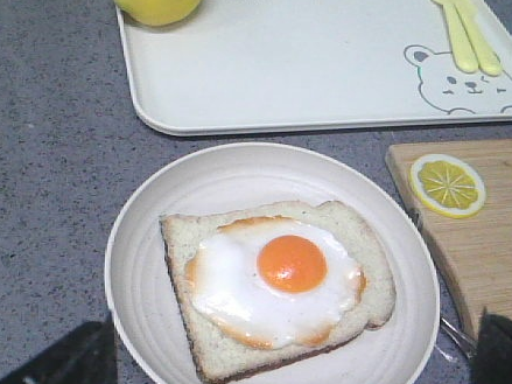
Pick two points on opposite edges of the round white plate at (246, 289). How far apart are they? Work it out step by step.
Physical size: about 19.6 cm
Opposite edges: (106, 289), (437, 289)
Size in pixels = 437 - 106 = 331 px
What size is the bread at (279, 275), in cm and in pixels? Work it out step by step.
Physical size: about 13.6 cm
Opposite edges: (178, 303), (382, 247)
Size in pixels = sqrt((382 - 178)^2 + (303 - 247)^2) = 212 px
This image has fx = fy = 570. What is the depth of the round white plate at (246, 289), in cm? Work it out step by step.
Distance from the camera = focal length * physical size / size in pixels = 570 * 19.6 / 331 = 33.8 cm
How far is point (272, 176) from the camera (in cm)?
40.1
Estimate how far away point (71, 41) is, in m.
0.45
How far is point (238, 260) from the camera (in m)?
0.33
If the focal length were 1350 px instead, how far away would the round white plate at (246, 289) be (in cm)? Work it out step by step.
Distance from the camera = focal length * physical size / size in pixels = 1350 * 19.6 / 331 = 79.9 cm
